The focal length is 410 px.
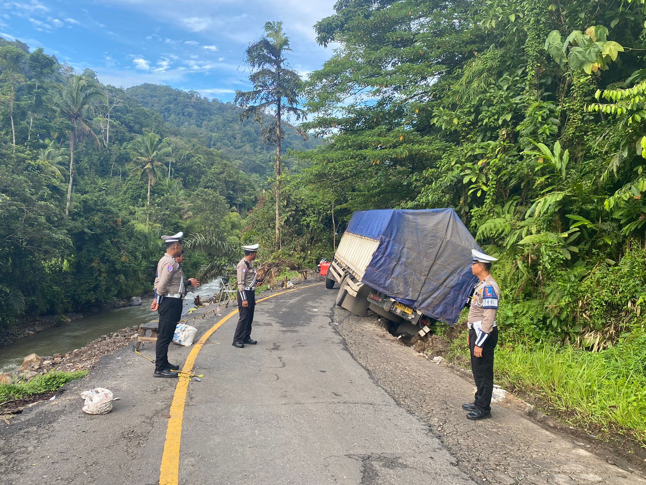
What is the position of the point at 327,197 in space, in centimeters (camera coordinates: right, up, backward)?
(20, 206, -1863)

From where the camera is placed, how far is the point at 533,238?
669cm

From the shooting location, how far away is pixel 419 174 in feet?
43.6

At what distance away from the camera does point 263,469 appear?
10.3 feet

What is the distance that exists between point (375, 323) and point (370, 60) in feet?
33.7

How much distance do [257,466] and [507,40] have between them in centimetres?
1084

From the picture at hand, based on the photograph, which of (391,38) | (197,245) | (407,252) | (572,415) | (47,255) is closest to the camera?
(572,415)

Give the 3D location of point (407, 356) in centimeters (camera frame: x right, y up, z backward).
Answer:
(147, -198, -708)

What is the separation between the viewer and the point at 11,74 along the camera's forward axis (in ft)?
150

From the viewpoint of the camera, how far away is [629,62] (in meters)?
7.96

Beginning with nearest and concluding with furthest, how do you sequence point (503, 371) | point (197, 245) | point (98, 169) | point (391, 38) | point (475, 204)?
point (503, 371) → point (475, 204) → point (391, 38) → point (197, 245) → point (98, 169)

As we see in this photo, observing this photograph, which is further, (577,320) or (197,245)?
(197,245)

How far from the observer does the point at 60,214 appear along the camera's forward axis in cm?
2147

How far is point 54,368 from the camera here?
7.86 meters

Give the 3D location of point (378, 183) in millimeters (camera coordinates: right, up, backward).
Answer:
(2047, 2180, -15101)

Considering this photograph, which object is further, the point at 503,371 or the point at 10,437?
the point at 503,371

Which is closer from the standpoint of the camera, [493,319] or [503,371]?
[493,319]

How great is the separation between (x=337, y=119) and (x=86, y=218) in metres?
17.3

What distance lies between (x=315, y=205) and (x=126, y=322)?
1230 centimetres

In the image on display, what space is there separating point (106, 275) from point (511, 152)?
2385 cm

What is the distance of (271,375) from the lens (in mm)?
5590

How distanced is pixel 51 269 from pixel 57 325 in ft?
11.0

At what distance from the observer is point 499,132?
9364 millimetres
